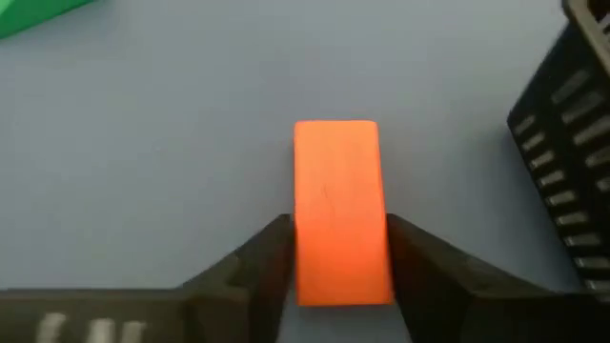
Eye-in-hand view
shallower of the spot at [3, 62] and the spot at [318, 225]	The spot at [318, 225].
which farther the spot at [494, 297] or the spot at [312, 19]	The spot at [312, 19].
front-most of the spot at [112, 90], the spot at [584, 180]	The spot at [584, 180].
